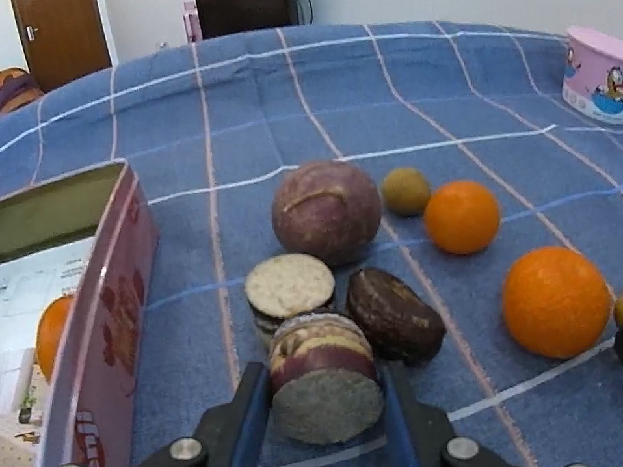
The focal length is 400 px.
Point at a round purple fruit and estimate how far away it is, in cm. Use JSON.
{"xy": [326, 213], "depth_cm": 15.7}
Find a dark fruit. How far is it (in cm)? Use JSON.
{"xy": [395, 315], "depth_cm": 12.9}
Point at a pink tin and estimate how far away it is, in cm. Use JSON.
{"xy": [102, 323], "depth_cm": 12.8}
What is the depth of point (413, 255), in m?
0.187
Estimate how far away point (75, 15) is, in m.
2.761
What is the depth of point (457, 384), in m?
0.137
